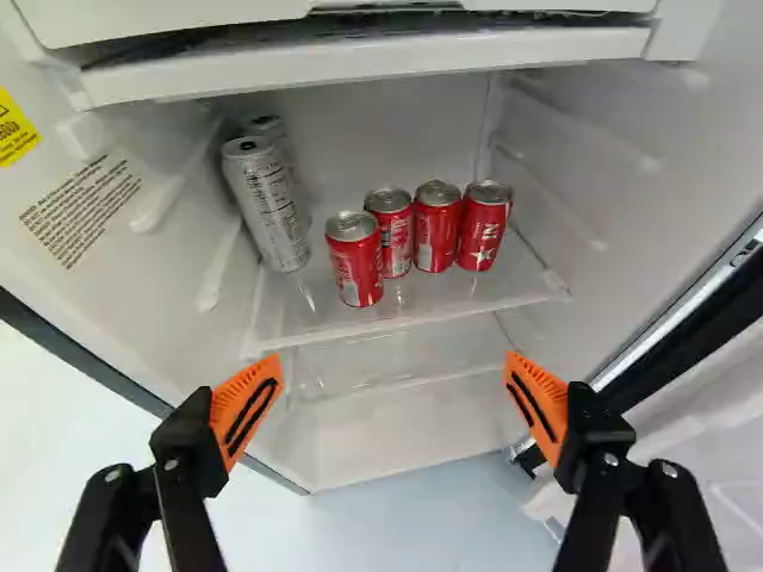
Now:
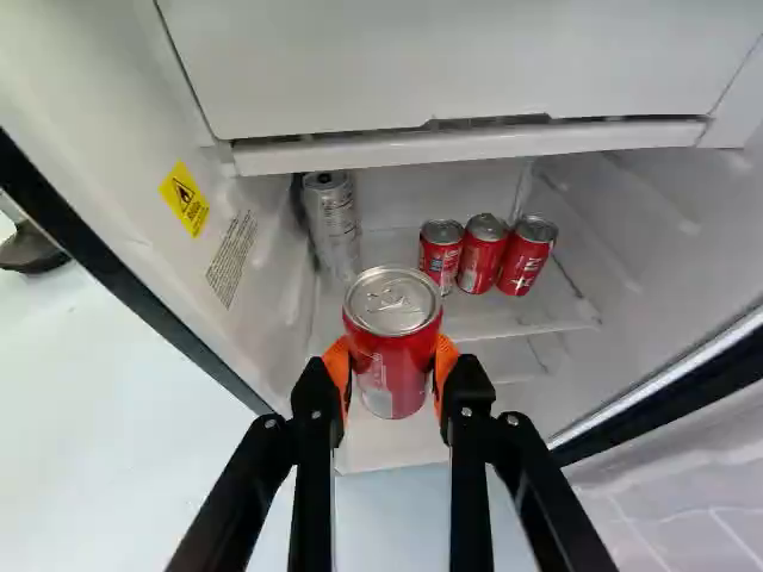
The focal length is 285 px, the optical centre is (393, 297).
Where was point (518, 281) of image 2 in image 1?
[478, 254]
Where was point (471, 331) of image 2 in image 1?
[433, 312]
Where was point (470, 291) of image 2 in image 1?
[428, 269]
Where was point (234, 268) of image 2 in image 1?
[86, 221]
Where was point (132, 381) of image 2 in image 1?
[76, 409]
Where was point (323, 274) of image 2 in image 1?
[267, 265]
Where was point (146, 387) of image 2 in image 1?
[91, 415]
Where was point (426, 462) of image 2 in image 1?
[404, 469]
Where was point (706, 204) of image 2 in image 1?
[664, 134]
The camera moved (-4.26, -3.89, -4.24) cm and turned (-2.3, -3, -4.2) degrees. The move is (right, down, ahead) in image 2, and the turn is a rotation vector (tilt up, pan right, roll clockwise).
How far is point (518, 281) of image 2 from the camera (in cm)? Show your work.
In image 1: (478, 254)
Lens distortion: small
Without the rotation = (478, 254) rotated by (2.3, 3, 4.2) degrees = (499, 248)
Disparity in y = 248 - 281 = -33 px
Pixels from centre = 248 - 297 = -49 px
Depth = (focal length * move down - pixels from centre * move ahead) / disparity = (285 * (-3.89) - (-49) * (-4.24)) / (-33) = (-1108.65 - 207.76) / (-33) = -1316.41 / (-33) = 39.9 cm
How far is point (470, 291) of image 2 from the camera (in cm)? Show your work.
In image 1: (428, 269)
Lens distortion: small
Without the rotation = (428, 269) rotated by (2.3, 3, 4.2) degrees = (446, 260)
Disparity in y = 260 - 291 = -31 px
Pixels from centre = 260 - 297 = -37 px
Depth = (focal length * move down - pixels from centre * move ahead) / disparity = (285 * (-3.89) - (-37) * (-4.24)) / (-31) = (-1108.65 - 156.88) / (-31) = -1265.53 / (-31) = 40.8 cm
